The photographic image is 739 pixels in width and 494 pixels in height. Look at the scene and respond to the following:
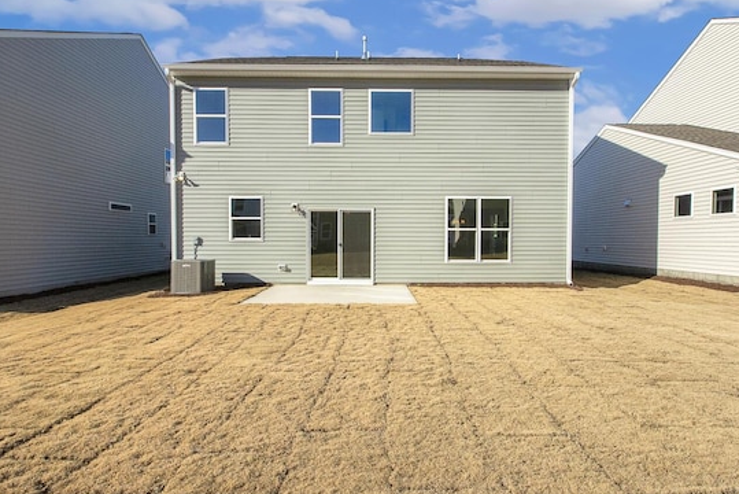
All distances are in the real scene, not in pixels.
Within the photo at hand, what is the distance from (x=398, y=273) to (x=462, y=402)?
8.06 m

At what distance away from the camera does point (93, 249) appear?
1384 cm

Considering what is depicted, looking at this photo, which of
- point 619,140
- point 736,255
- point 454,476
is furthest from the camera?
point 619,140

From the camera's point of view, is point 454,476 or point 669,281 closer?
point 454,476

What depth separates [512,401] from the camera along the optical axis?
12.4 feet

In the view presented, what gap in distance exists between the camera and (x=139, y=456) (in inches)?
114

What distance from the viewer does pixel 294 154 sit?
11773 millimetres

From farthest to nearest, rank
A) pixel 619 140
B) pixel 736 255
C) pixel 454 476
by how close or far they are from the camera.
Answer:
pixel 619 140
pixel 736 255
pixel 454 476

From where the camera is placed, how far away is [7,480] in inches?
103

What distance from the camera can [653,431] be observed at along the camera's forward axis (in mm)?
3168

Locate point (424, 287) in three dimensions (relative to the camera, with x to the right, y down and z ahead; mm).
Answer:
(1372, 1006, 11374)

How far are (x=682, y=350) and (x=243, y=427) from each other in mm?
5070

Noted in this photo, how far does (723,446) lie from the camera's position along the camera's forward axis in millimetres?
2928

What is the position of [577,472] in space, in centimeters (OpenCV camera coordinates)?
(122, 132, 264)

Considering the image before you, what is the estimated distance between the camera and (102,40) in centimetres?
1383

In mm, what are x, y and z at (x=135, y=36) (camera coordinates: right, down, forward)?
(-7688, -6913, 15410)

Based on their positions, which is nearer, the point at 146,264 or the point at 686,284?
the point at 686,284

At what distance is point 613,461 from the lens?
2.75m

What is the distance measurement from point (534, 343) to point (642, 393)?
1829 millimetres

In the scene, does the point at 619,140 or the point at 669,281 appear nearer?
the point at 669,281

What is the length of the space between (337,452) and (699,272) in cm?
1371

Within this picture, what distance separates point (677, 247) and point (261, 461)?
14.7 metres

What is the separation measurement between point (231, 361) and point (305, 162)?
7538mm
